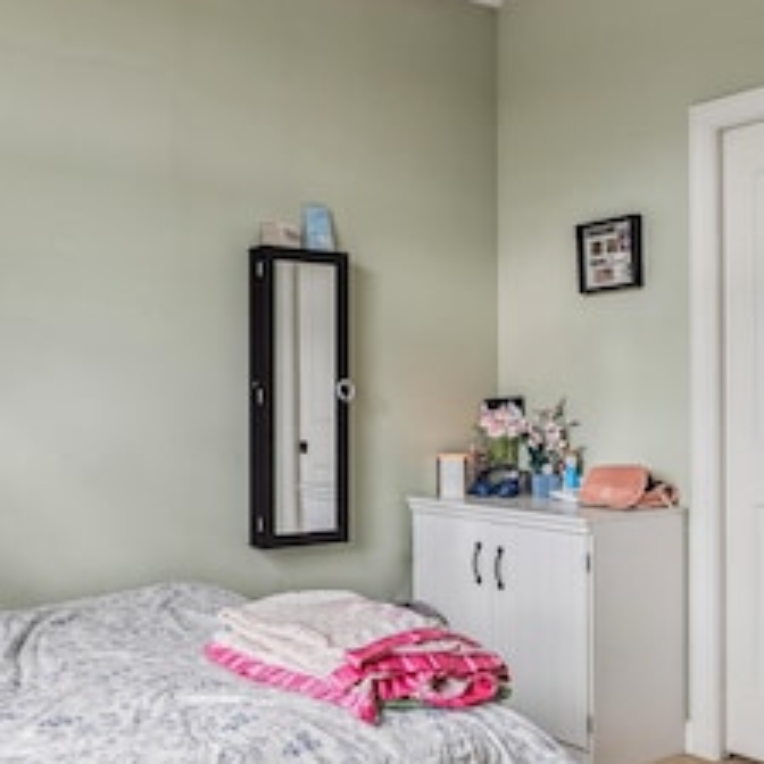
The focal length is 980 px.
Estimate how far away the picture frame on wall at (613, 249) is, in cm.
350.2
